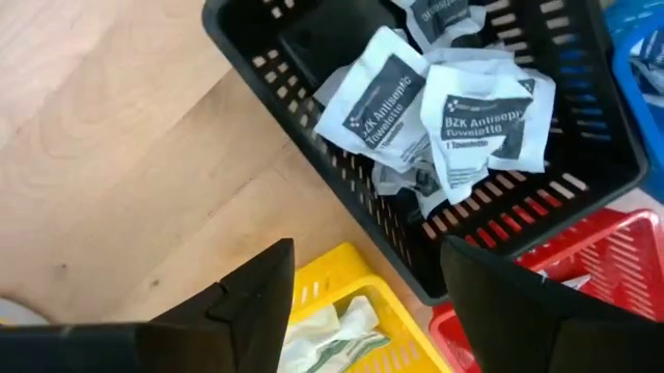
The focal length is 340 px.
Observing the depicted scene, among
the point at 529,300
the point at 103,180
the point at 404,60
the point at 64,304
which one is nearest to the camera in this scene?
the point at 529,300

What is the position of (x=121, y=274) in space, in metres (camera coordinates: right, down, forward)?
(-0.124, 0.049, 0.194)

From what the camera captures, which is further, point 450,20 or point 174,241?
point 174,241

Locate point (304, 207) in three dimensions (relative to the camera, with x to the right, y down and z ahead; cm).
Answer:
(-1.7, 1.0, 18.6)

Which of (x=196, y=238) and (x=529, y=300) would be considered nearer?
(x=529, y=300)

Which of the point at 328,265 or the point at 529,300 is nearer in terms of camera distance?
the point at 529,300

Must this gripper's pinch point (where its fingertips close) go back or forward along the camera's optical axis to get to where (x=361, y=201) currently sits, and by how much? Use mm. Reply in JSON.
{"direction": "forward", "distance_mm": 27}

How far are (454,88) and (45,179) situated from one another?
0.201 m

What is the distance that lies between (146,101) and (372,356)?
0.206m

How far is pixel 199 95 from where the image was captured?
0.158 m

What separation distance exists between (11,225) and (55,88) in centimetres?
8.3

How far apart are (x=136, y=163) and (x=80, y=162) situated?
2.7 cm

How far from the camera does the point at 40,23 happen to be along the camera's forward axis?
0.140 m

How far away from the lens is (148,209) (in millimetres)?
179

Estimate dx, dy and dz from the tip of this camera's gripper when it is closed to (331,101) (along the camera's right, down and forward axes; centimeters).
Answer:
(-1.1, -5.4, 2.4)

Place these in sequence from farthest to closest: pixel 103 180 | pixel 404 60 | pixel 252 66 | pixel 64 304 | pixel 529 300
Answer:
1. pixel 64 304
2. pixel 103 180
3. pixel 404 60
4. pixel 252 66
5. pixel 529 300

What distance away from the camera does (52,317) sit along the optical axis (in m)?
0.202

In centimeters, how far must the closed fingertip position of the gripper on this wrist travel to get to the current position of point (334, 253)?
8.5

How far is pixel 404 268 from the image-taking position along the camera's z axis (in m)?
0.145

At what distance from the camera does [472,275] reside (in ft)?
0.281

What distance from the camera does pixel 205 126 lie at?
164 millimetres

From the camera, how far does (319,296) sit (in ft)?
0.500

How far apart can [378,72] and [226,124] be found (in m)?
0.079

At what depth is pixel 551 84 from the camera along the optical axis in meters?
0.144

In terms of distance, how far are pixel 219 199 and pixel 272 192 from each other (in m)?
0.029

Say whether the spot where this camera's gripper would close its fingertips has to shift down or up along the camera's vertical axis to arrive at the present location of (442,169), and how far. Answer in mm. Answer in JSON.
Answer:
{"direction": "up", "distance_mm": 28}

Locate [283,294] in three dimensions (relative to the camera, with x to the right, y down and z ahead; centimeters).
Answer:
(-1.4, 2.8, 9.0)
